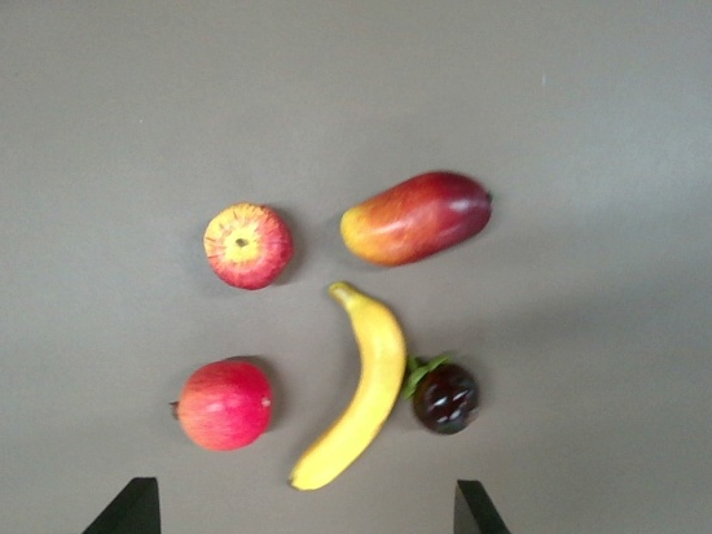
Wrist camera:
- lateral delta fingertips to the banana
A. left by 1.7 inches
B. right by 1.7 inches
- B.
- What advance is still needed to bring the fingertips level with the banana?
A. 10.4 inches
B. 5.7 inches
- A.
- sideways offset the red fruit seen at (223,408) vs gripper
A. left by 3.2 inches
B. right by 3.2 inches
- A.
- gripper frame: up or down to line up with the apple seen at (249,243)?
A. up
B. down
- A.
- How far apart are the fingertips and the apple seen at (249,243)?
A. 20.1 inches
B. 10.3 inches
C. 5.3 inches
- B.
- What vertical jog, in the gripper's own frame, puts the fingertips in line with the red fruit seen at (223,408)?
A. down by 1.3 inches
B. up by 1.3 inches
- A.
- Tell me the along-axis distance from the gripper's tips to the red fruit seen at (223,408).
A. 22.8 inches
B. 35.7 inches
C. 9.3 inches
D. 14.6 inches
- C.
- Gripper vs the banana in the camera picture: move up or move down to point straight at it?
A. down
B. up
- B.
